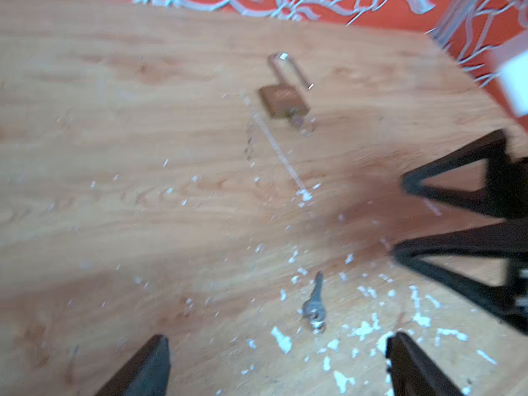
<question>Would a stick that only spans the distance from the camera to the small key at (314,310) be long enough to touch the brass padlock at (285,104) from the camera?</question>
<answer>no</answer>
<question>With only the camera's flash as light, would the small key at (314,310) receive less flash light than the brass padlock at (285,104)?</question>
<answer>no</answer>
